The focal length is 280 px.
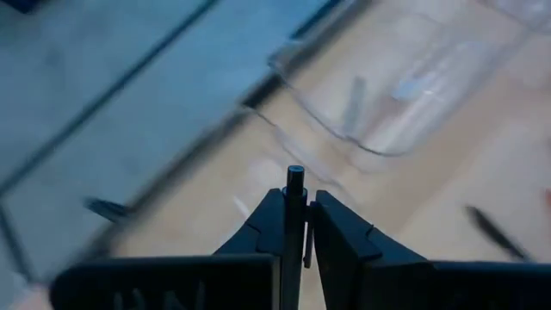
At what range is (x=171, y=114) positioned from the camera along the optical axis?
1.437 meters

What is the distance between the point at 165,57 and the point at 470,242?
1641 millimetres

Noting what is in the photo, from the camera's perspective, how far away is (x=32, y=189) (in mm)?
1511

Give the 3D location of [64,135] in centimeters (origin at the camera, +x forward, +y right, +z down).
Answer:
(156.9, -121.6, -12.7)

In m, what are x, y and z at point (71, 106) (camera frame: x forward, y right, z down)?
(1.632, -1.225, -0.305)

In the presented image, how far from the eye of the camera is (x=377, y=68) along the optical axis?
381 mm

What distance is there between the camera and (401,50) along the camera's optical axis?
0.382 m

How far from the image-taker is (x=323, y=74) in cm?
39.6

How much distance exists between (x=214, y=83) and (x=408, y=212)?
50.74 inches

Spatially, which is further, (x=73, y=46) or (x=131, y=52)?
(x=73, y=46)

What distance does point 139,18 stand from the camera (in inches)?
67.62

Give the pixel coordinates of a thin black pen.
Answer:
(294, 219)

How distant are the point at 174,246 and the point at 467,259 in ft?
1.122

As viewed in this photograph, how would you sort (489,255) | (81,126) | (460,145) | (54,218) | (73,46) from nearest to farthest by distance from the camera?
(489,255), (460,145), (54,218), (81,126), (73,46)

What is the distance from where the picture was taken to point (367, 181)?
33.8cm

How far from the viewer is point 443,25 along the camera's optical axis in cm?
37.9

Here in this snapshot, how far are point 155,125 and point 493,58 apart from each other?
1.422 m
